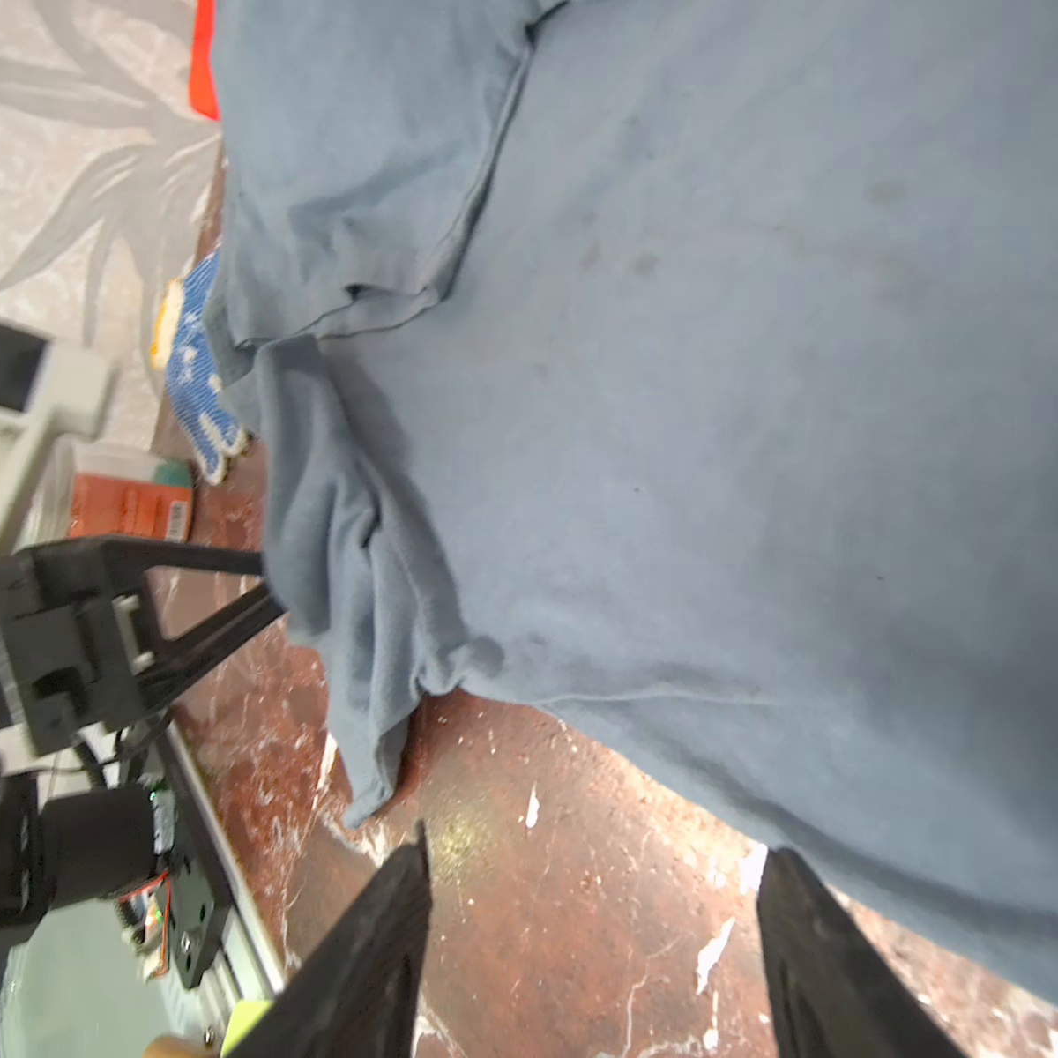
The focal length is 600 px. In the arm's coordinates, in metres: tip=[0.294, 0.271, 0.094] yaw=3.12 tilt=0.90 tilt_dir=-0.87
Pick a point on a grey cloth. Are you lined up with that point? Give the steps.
Grey cloth: at (904, 435)
Where the gripper would land if lowered straight down: (781, 776)
Error right in the image ≈ 0.036 m
Error up in the image ≈ 0.079 m
Image right, in the arm's axes = (cos(yaw), sin(yaw)) = (cos(3.12), sin(3.12)) = (-1.000, 0.022)
Image up, in the arm's axes = (-sin(yaw), cos(yaw)) = (-0.022, -1.000)
Move = error right · image right + error up · image up = 0.036 · (-1.000, 0.022) + 0.079 · (-0.022, -1.000) = (-0.038, -0.078) m
Target = tip + move = (0.294, 0.271) + (-0.038, -0.078) = (0.256, 0.193) m
Distance to move = √((-0.038)² + (-0.078)²) = 0.087 m
Lined up (within 0.02 m)? 0.087 ≥ 0.02, so no
